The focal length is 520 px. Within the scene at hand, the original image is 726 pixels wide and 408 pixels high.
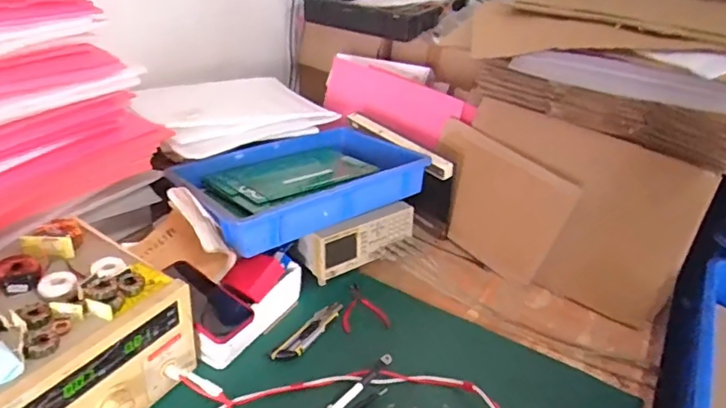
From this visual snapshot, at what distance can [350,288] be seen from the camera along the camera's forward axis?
3.155ft

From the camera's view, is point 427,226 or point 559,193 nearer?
point 559,193

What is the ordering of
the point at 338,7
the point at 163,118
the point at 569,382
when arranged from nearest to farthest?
the point at 569,382 < the point at 163,118 < the point at 338,7

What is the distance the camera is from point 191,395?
705 mm

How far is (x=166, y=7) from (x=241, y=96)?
1.782 feet

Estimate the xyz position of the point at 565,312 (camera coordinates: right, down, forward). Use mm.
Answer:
(372, 199, 958)

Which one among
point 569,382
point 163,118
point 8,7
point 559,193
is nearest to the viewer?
point 8,7

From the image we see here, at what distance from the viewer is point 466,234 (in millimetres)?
1154

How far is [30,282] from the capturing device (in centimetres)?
64.2

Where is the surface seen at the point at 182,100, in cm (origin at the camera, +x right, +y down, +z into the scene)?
(-40.2, -23.0, 116.0)

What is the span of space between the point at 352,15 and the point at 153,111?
639 millimetres

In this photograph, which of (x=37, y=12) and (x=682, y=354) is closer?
(x=37, y=12)

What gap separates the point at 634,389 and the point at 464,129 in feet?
1.812

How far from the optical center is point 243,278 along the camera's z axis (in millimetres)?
845

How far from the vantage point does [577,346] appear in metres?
0.873

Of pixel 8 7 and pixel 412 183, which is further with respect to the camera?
pixel 412 183

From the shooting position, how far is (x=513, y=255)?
1071 millimetres

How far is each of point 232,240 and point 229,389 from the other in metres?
0.218

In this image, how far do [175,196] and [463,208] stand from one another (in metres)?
0.600

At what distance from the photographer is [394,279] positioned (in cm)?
96.9

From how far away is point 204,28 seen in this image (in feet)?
5.103

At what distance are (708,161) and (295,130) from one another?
77.3 cm

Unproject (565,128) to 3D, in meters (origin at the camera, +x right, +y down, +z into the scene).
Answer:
(0.385, -0.143, 0.988)
